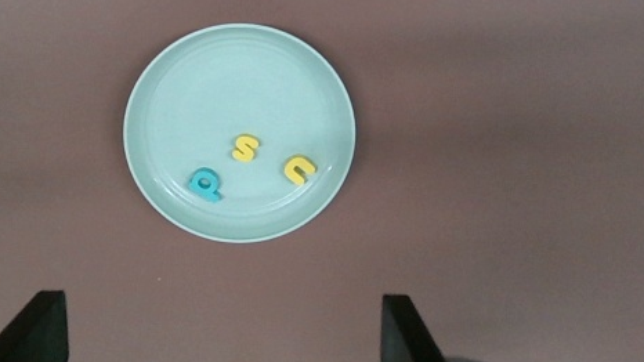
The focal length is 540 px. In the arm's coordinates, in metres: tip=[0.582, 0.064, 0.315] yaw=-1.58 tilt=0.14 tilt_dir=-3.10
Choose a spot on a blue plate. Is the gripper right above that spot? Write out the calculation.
Blue plate: pixel (231, 80)
Where the gripper would land: (245, 87)
Gap right in the picture ~ -0.011 m
Gap up in the picture ~ 0.006 m
Picture right, in the arm's axes = (cos(yaw), sin(yaw)) = (cos(-1.58), sin(-1.58)) = (-0.009, -1.000)
Picture up, in the arm's axes = (-sin(yaw), cos(yaw)) = (1.000, -0.009)
Move = gap right * picture right + gap up * picture up = -0.011 * (-0.009, -1.000) + 0.006 * (1.000, -0.009) = (0.006, 0.011) m
Target = tip + move = (0.582, 0.064) + (0.006, 0.011) = (0.588, 0.075) m
Length of the move = sqrt(0.006**2 + 0.011**2) = 0.013 m
Lined up (within 0.02 m)? 0.013 < 0.02, so yes
